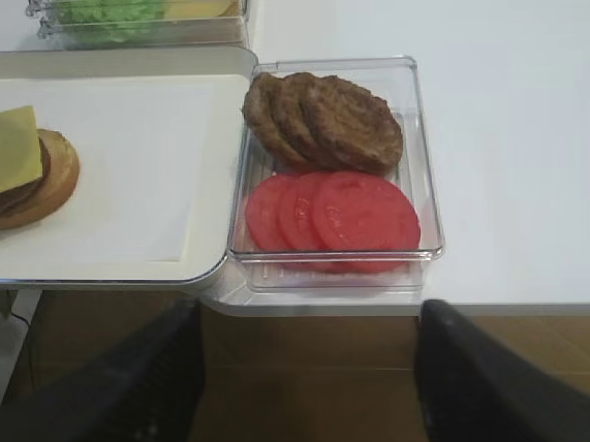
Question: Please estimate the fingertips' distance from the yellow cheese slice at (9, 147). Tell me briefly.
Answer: The yellow cheese slice at (9, 147) lies roughly 14 inches from the fingertips.

